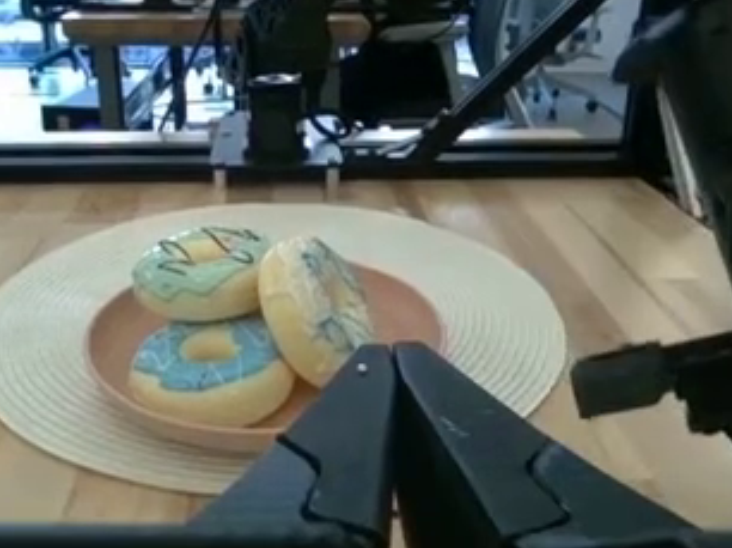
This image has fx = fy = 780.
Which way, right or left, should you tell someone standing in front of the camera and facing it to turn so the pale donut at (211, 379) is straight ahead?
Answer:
right
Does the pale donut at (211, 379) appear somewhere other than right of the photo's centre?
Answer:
yes
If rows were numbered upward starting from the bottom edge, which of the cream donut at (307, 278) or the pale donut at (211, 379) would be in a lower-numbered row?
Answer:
the pale donut
